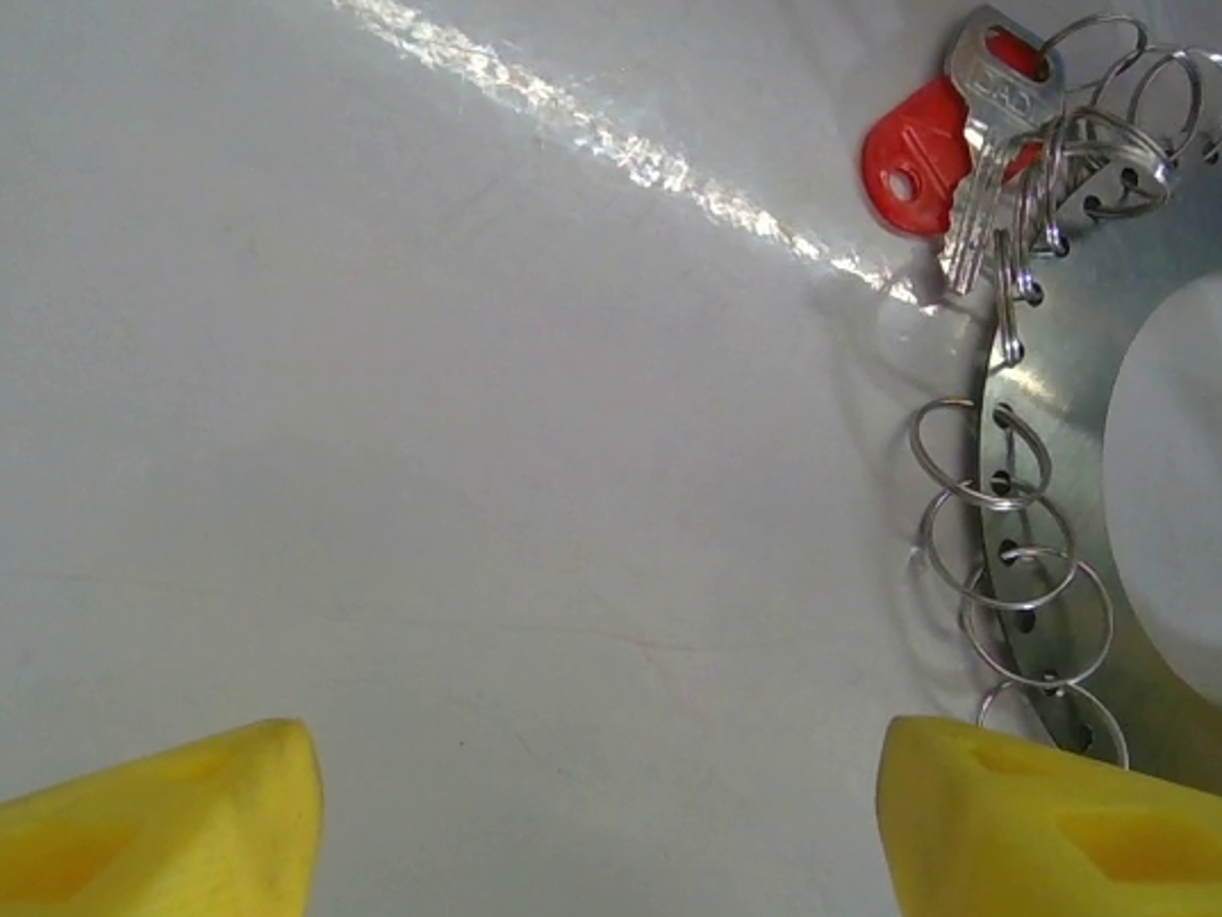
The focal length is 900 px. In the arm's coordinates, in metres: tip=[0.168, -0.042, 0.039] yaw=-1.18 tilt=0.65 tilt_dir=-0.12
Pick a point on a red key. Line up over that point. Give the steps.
Red key: at (913, 153)
Going straight down, the gripper lands at: (523, 711)
Offset right in the picture ~ 0.066 m
Offset up in the picture ~ 0.085 m
Picture right, in the arm's axes = (cos(yaw), sin(yaw)) = (cos(-1.18), sin(-1.18)) = (0.381, -0.925)
Picture up, in the arm's axes = (-sin(yaw), cos(yaw)) = (0.925, 0.381)
Move = offset right * picture right + offset up * picture up = 0.066 * (0.381, -0.925) + 0.085 * (0.925, 0.381) = (0.104, -0.029) m
Target = tip + move = (0.168, -0.042) + (0.104, -0.029) = (0.272, -0.071) m
Length of the move = sqrt(0.104**2 + (-0.029)**2) = 0.108 m
Lined up before moving (within 0.02 m)? 0.108 >= 0.02, so no
